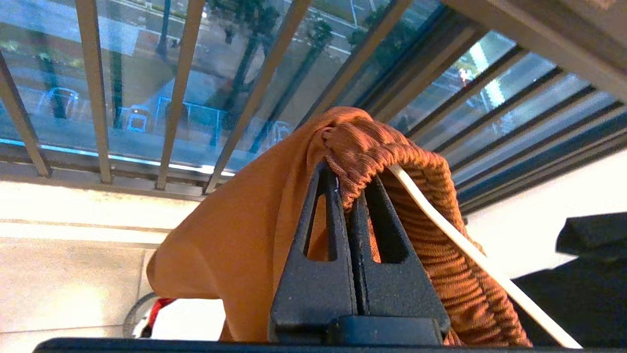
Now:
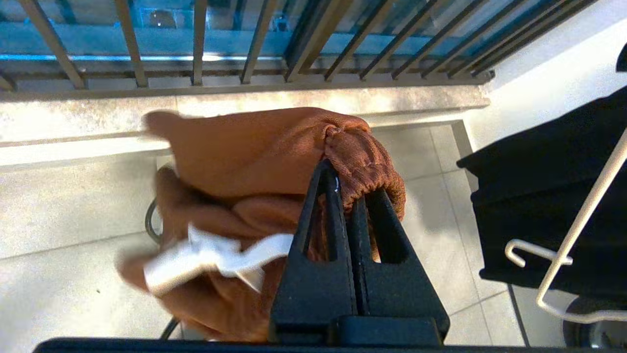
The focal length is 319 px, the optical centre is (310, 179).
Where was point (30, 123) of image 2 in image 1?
[47, 205]
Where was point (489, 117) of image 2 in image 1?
hidden
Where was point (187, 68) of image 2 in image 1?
[202, 179]
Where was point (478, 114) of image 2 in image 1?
hidden
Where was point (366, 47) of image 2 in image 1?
hidden
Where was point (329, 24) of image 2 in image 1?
hidden
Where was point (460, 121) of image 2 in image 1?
hidden
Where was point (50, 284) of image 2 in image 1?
out of view
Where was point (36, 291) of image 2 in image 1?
out of view
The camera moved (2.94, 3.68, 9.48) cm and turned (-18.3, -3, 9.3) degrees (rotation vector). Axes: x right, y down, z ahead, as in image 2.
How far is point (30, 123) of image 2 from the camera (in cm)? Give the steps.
Match in image 1: (47, 205)
Lens distortion: small
With the camera's turn undone = (47, 205) rotated by (18.3, 3, -9.3) degrees = (72, 143)
Disparity in x = 72 - 30 = 42 px
Pixels from centre = 72 - 310 = -238 px
Depth = (focal length * move right - pixels from centre * move ahead) / disparity = (319 * 2.94 - (-238) * 9.48) / 42 = (937.86 - (-2256.24)) / 42 = 3194.1 / 42 = 76.0 cm
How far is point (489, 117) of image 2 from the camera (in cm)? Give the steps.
Match in image 1: hidden, so can't triangulate
Estimated depth ~ 133.1 cm
